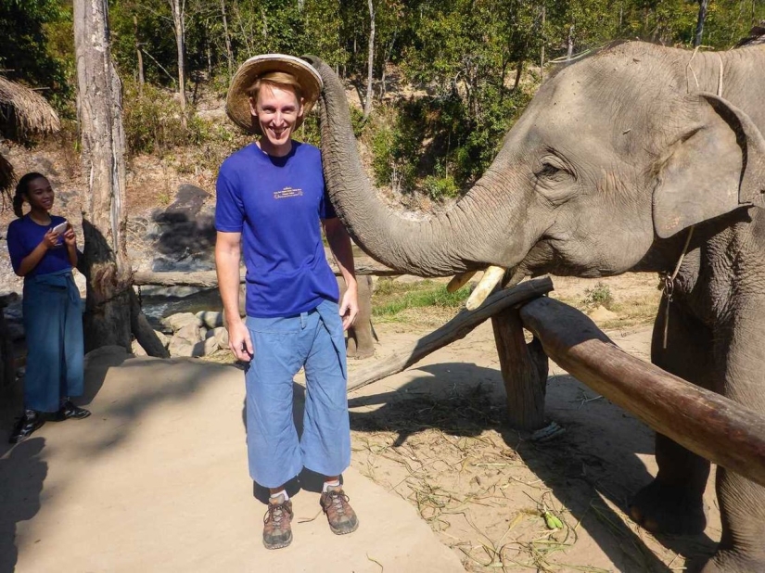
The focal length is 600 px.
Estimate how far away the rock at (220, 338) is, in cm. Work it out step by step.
Endpoints: (220, 326), (222, 349)
True size ≈ 31.2 cm
Apparent size = √((222 - 220)² + (349 - 326)²) = 23 px
Distance from the camera = focal length · true size / apparent size = 600 · 31.2 / 23 = 813.9 cm
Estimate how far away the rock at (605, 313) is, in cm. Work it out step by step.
Endpoints: (589, 316), (617, 313)
True size ≈ 38.7 cm
Apparent size = √((617 - 589)² + (316 - 313)²) = 28 px
Distance from the camera = focal length · true size / apparent size = 600 · 38.7 / 28 = 829.3 cm
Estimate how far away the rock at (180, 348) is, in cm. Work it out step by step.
Endpoints: (167, 346), (193, 346)
True size ≈ 35.1 cm
Apparent size = 193 - 167 = 26 px
Distance from the camera = focal length · true size / apparent size = 600 · 35.1 / 26 = 810.0 cm
